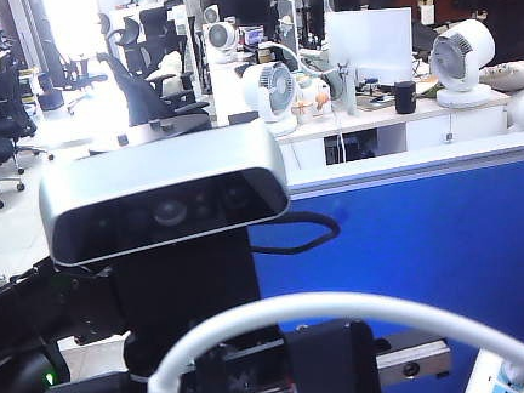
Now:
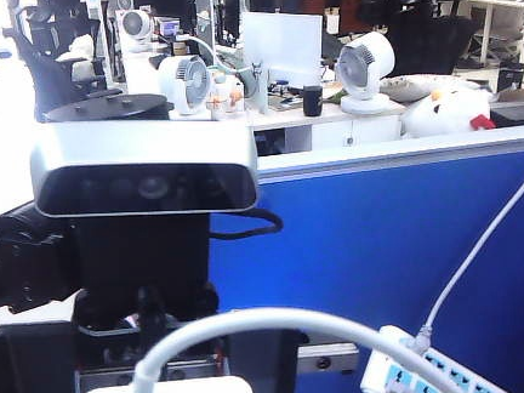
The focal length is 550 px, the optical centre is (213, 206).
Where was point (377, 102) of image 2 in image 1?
[478, 93]
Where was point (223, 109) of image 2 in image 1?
[310, 113]
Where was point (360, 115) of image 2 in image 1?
[459, 109]
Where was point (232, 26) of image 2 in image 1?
[317, 27]
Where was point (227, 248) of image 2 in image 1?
[303, 261]
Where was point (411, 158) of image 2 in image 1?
[505, 156]
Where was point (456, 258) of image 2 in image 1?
out of view
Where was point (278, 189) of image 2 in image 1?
[356, 198]
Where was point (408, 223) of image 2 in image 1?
[506, 228]
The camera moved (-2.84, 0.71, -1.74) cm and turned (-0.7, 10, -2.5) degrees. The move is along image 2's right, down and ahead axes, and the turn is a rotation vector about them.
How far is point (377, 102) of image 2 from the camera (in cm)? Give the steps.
Same point in image 1: (478, 93)
Lens distortion: small
Without the rotation = (478, 93) rotated by (0.7, -10, 2.5) degrees = (373, 102)
Parallax in x = 373 − 377 = -4 px, too small to triangulate
Depth by eye ≈ 225.2 cm
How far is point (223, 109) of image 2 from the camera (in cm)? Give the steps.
Same point in image 1: (310, 113)
Lens distortion: small
Without the rotation = (310, 113) rotated by (0.7, -10, 2.5) degrees = (217, 110)
Parallax in x = 217 − 223 = -6 px, too small to triangulate
Depth by eye ≈ 236.0 cm
